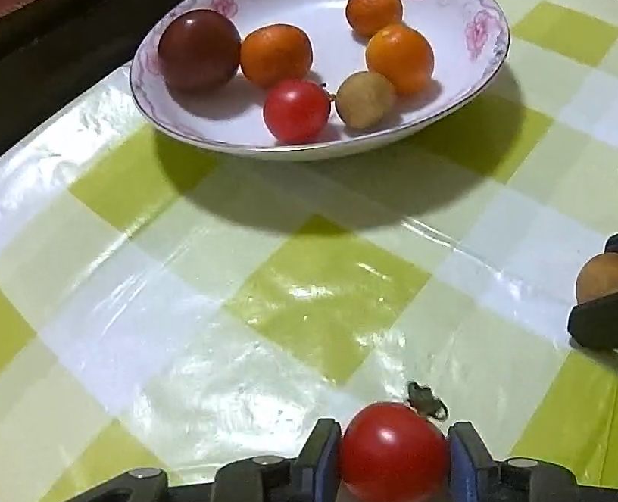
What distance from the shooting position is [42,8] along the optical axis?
277 millimetres

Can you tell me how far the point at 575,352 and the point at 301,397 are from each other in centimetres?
9.5

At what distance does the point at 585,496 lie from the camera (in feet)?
0.293

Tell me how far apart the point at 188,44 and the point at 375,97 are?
9.4 centimetres

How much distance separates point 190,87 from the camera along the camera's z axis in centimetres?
26.7

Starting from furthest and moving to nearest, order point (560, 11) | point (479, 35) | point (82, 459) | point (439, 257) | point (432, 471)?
1. point (560, 11)
2. point (479, 35)
3. point (439, 257)
4. point (82, 459)
5. point (432, 471)

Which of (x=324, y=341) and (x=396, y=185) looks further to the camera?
(x=396, y=185)

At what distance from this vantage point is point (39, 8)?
276 millimetres

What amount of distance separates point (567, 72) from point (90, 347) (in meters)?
0.269

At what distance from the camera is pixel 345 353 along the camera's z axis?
19.0cm

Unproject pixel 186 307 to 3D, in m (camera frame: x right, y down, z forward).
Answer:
(-0.047, 0.021, 0.211)

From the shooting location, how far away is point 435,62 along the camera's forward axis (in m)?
0.273

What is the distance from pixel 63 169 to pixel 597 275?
25.0 centimetres

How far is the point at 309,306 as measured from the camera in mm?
205

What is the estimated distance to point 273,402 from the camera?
182 mm

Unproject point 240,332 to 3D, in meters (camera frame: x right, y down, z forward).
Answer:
(-0.025, 0.029, 0.202)

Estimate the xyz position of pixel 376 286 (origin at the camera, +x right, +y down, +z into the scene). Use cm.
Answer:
(2.5, 1.3, 20.6)

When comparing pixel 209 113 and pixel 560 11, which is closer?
pixel 209 113

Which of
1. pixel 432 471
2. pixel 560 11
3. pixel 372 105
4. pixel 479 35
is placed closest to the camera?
pixel 432 471

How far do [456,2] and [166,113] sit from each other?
0.164 m

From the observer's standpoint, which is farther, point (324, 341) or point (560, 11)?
point (560, 11)

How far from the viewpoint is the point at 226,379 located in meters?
0.190

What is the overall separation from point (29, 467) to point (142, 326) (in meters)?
0.069
